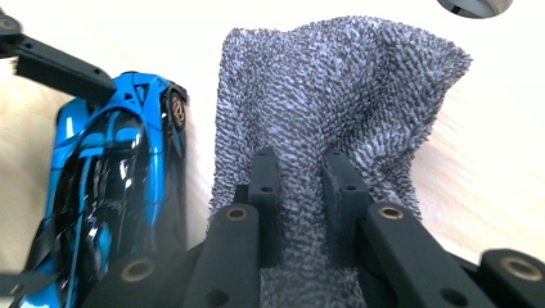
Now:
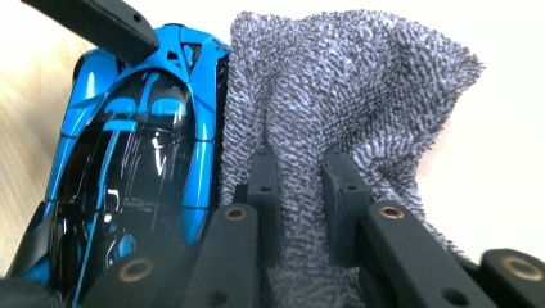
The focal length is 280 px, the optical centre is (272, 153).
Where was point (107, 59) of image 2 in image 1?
[80, 106]
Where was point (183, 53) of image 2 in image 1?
[136, 92]
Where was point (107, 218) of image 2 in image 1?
[89, 218]
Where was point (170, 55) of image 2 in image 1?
[126, 96]
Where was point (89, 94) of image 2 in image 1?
[69, 134]
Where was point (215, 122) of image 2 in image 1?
[162, 139]
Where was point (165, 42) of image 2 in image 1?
[122, 87]
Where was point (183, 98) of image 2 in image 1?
[138, 125]
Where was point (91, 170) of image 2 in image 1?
[74, 186]
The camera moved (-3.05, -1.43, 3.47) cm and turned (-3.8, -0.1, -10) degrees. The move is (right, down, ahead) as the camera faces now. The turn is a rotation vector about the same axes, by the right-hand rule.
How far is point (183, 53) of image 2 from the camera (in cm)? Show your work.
Match in image 1: (136, 92)
Lens distortion: small
With the camera's turn undone = (136, 92) rotated by (3.8, 0.1, 10) degrees = (148, 49)
Disparity in x = 148 − 183 = -35 px
Pixels from centre = 148 − 272 = -124 px
Depth = (focal length × move right − pixels from centre × move ahead) ÷ disparity = (280 × (-3.05) − (-124) × 3.47) ÷ (-35) = (-854 − (-430.28)) ÷ (-35) = -423.72 ÷ (-35) = 12.1 cm
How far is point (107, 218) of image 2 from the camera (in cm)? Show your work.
Match in image 1: (89, 218)
Lens distortion: small
With the camera's turn undone = (89, 218) rotated by (3.8, 0.1, 10) degrees = (85, 167)
Disparity in y = 167 − 218 = -51 px
Pixels from centre = 167 − 153 = 14 px
Depth = (focal length × move down − pixels from centre × move ahead) ÷ disparity = (280 × (-1.43) − 14 × 3.47) ÷ (-51) = (-400.4 − 48.58) ÷ (-51) = -448.98 ÷ (-51) = 8.8 cm
